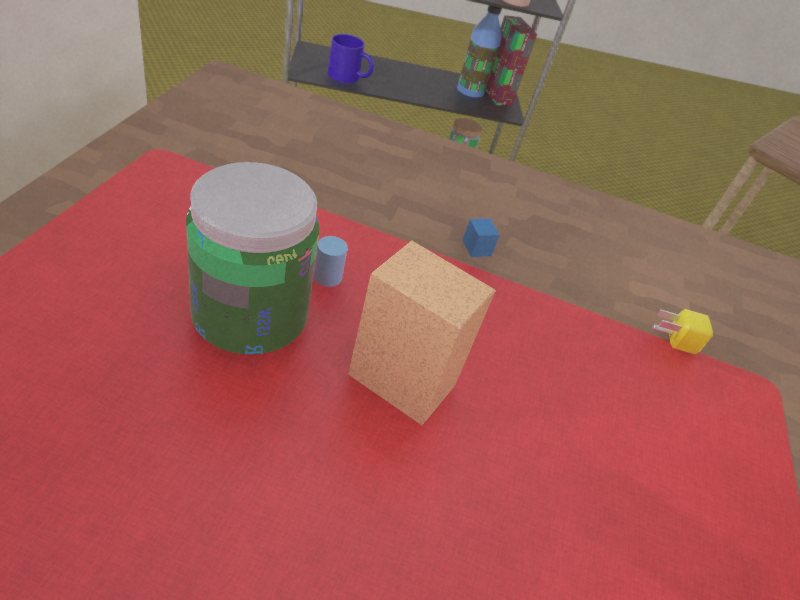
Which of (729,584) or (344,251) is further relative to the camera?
(344,251)

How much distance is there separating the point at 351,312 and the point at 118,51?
471 mm

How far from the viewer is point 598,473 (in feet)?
1.329

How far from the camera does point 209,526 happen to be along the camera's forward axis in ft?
1.084

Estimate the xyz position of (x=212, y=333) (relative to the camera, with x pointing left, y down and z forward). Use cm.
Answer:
(12.2, 2.2, 40.1)

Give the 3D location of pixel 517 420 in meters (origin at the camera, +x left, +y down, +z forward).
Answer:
(-0.081, 0.083, 0.423)

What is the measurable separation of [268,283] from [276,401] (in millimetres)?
80

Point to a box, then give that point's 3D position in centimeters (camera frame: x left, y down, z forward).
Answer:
[417,329], at (-1.0, 1.7, 35.8)

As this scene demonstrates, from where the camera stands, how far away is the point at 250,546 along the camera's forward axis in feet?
1.074

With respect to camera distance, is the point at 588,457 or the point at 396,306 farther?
the point at 588,457

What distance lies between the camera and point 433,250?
0.537 meters

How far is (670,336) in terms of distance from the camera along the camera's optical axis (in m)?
0.511

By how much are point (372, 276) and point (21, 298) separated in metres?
0.244

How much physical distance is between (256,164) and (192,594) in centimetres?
24.8

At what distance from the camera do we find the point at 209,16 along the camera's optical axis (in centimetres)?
262.2

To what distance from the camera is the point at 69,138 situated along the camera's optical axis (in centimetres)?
67.3

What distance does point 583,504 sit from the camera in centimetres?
38.6

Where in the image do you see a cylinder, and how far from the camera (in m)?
(330, 261), 0.460 m
